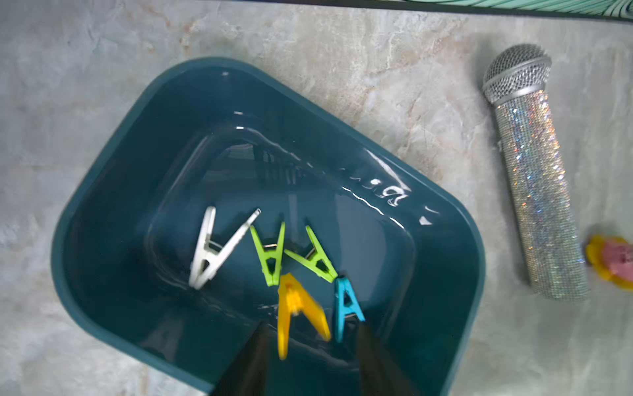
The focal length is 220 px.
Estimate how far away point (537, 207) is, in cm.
21.4
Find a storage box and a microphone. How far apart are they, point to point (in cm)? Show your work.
Storage box: at (120, 178), depth ≈ 13.3 cm
Microphone: at (534, 191), depth ≈ 21.3 cm
Difference across the image ≈ 33.0 cm
Depth difference = 21.3 − 13.3 = 8.0 cm
Straight-line distance = √(difference across the image² + depth difference²) = √(33.0² + 8.0²) = 34.0 cm
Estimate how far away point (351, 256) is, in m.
0.201
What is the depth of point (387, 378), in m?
0.064
